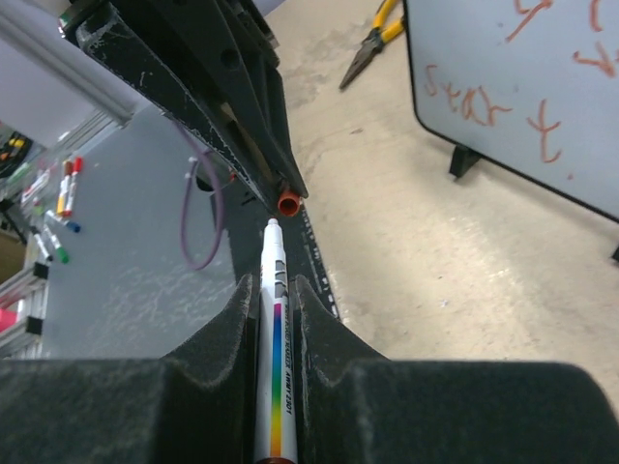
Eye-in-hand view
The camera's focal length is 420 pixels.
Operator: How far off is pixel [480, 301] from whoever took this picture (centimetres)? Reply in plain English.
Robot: Measured from the camera, pixel [480, 301] is 36.5 cm away.
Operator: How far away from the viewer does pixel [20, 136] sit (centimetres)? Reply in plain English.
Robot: In camera coordinates, pixel [20, 136] has a depth of 112.0 cm.
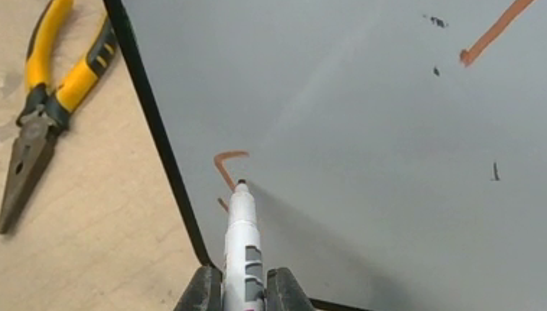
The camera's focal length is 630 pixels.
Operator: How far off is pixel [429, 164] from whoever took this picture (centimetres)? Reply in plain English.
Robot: Measured from the camera, pixel [429, 164] is 18.9 cm away.
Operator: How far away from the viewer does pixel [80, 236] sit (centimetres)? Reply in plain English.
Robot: In camera coordinates, pixel [80, 236] has a depth of 32.0 cm.
